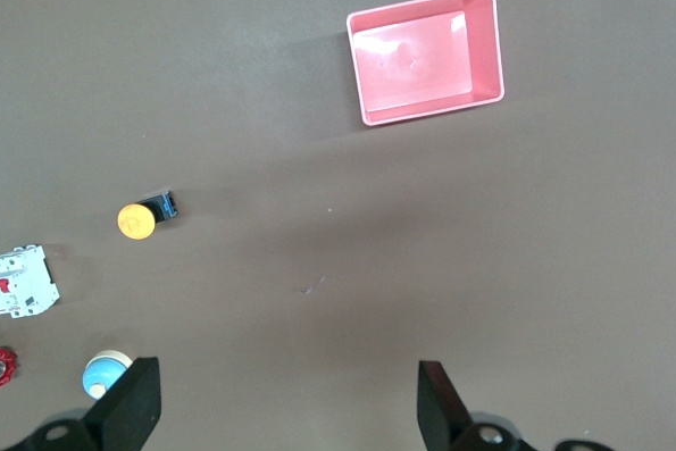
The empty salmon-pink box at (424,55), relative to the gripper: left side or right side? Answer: right
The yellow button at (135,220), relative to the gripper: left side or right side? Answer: left
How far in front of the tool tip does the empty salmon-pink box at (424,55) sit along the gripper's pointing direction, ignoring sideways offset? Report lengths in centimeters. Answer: 35.6
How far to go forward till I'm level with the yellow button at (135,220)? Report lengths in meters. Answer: 0.307
